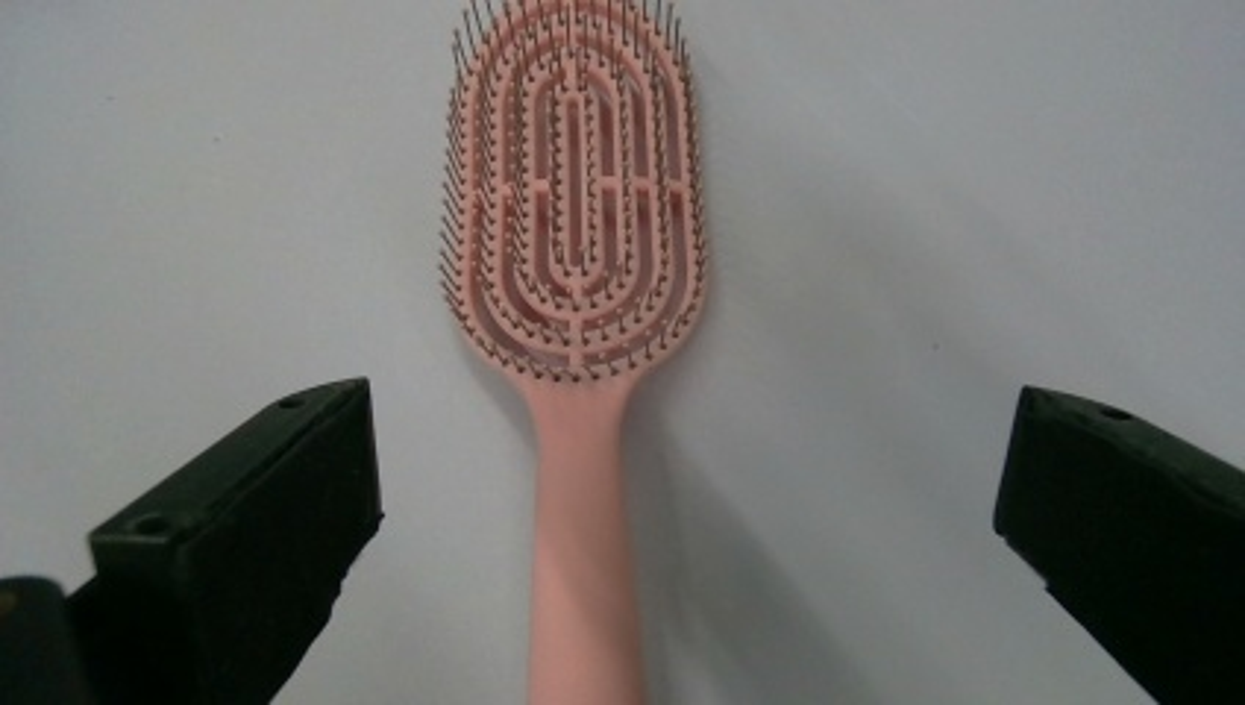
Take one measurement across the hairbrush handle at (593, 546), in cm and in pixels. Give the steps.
Physical size ≈ 2.2 cm
Opposite edges: (535, 546), (629, 546)
Size in pixels = 629 - 535 = 94 px
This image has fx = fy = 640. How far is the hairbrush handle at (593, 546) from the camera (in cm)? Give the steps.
Depth = focal length × physical size / size in pixels = 640 × 2.2 / 94 = 15.0 cm
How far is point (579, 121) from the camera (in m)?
0.183
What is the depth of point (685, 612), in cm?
16.5
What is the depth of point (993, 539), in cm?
16.8
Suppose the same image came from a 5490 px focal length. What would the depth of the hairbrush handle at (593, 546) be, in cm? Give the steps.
Depth = focal length × physical size / size in pixels = 5490 × 2.2 / 94 = 128.5 cm
